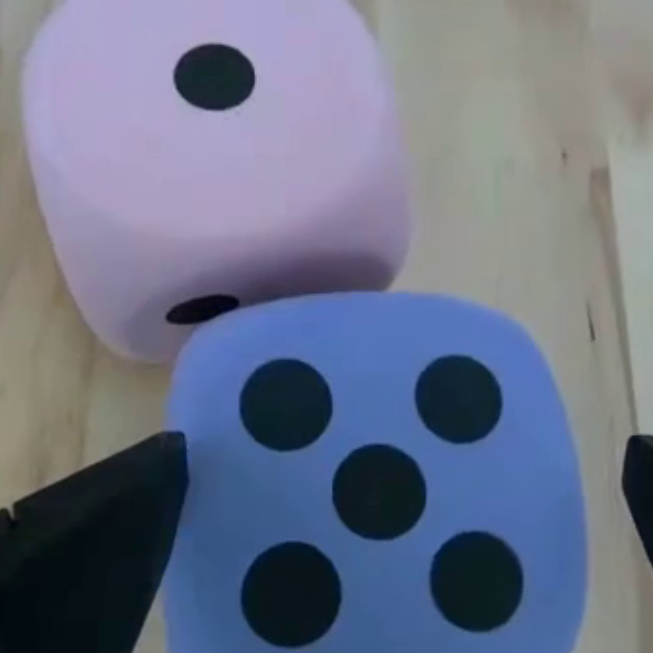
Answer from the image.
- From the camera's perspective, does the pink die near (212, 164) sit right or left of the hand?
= left
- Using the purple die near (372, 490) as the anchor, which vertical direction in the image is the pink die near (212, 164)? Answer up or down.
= up
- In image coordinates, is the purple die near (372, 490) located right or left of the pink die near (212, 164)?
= right
